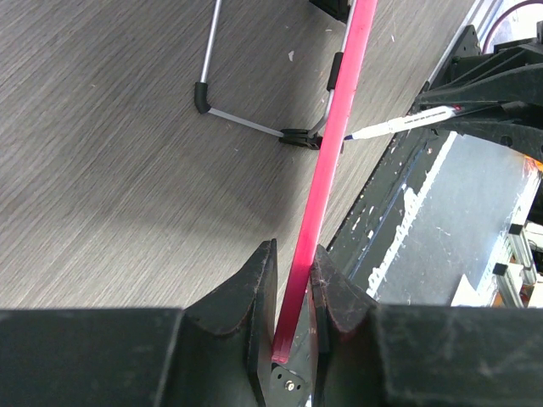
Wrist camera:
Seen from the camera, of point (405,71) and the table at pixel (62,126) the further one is point (405,71).
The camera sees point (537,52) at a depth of eight inches.
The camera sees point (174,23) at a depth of twelve inches.
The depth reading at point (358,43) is four inches.
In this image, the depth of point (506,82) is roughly eight inches.
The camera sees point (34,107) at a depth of ten inches.
